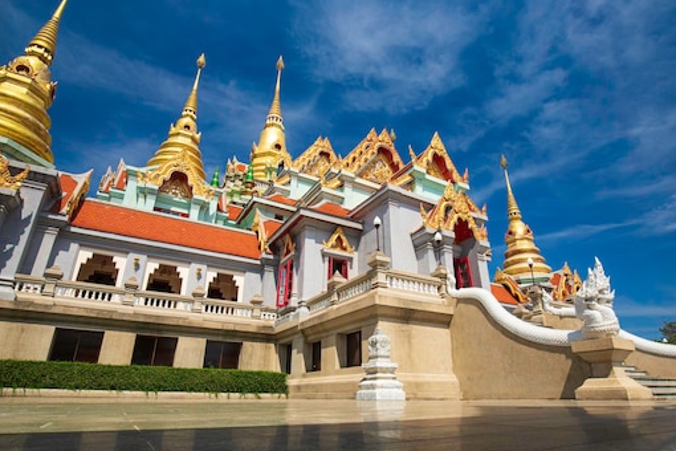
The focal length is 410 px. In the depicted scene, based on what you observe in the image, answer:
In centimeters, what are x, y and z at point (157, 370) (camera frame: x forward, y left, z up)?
(1224, 544, -438)

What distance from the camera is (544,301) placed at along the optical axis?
1534 cm

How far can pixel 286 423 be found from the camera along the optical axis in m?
3.99

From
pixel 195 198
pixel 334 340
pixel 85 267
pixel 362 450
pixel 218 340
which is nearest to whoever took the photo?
pixel 362 450

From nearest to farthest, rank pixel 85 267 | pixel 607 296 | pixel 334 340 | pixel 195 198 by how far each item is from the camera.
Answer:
pixel 607 296, pixel 334 340, pixel 85 267, pixel 195 198

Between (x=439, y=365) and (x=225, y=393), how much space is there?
21.6 feet

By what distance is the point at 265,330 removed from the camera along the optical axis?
628 inches

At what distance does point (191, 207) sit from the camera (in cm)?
2746

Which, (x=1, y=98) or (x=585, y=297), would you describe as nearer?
(x=585, y=297)

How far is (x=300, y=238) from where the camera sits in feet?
60.3

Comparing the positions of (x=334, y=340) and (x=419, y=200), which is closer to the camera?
(x=334, y=340)

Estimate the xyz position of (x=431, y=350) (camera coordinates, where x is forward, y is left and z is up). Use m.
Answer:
(11.44, -2.64, -3.54)

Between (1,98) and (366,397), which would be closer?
(366,397)

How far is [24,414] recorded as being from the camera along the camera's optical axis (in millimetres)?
4764

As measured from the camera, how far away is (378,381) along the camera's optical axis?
380 inches

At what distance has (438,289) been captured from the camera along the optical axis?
1233cm

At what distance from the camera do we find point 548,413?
5023 mm

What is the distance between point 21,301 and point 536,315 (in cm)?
1714

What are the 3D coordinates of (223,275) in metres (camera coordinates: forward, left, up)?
(19.86, 5.56, -2.43)

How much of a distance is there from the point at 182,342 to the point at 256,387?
3509mm

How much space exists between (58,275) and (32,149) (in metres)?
8.62

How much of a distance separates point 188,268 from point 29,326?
6.55 m

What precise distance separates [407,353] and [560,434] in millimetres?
8264
